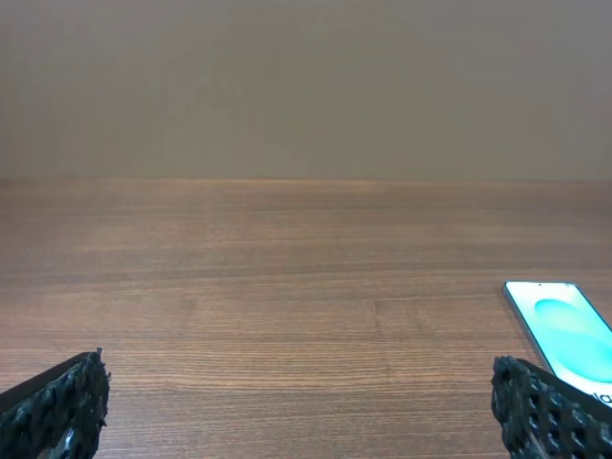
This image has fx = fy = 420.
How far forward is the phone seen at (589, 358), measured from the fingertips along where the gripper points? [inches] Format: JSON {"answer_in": 6.8}
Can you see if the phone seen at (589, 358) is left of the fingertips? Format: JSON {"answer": false}
